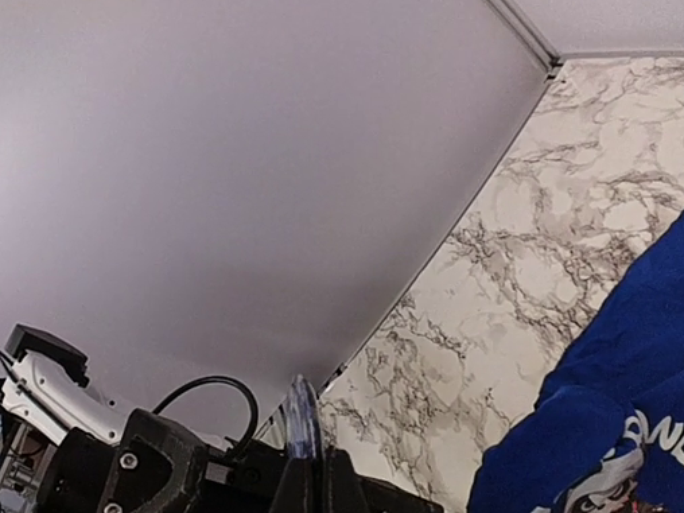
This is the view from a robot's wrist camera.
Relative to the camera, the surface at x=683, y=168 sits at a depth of 0.392 metres.
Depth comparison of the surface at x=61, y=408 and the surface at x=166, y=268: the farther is the surface at x=166, y=268.
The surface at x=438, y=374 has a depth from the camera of 0.541 metres.
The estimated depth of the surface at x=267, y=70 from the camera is 0.615 metres.
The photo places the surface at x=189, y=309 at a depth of 0.683 metres.
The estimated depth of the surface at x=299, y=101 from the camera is 0.642 metres.
